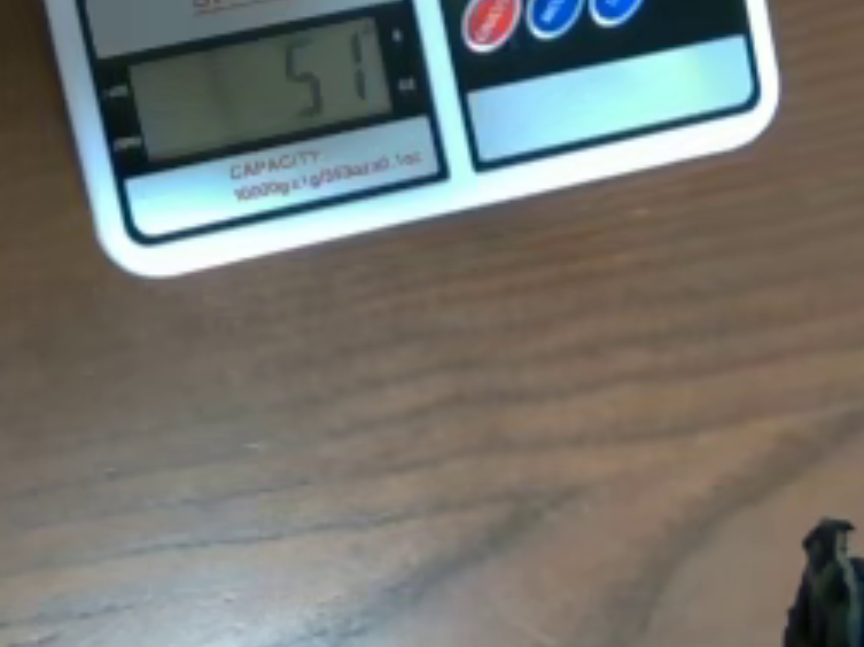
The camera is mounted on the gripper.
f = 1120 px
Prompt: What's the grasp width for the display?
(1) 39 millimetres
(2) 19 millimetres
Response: (2) 19 millimetres

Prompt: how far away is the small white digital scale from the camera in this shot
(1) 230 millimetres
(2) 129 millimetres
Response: (1) 230 millimetres

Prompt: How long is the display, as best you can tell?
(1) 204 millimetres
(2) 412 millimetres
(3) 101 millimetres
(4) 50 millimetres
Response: (4) 50 millimetres

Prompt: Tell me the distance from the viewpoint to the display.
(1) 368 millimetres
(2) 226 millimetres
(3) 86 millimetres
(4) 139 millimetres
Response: (2) 226 millimetres

